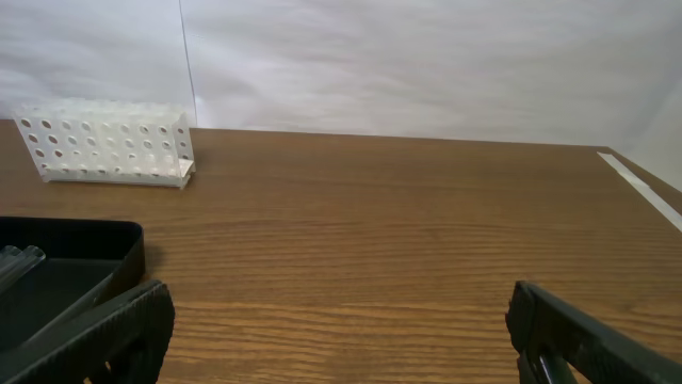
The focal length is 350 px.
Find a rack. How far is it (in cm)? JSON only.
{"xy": [107, 143], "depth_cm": 41.8}
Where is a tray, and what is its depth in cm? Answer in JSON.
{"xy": [64, 272], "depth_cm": 31.2}
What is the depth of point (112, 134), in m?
0.412
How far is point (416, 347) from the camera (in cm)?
27.7
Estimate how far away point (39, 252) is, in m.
0.320
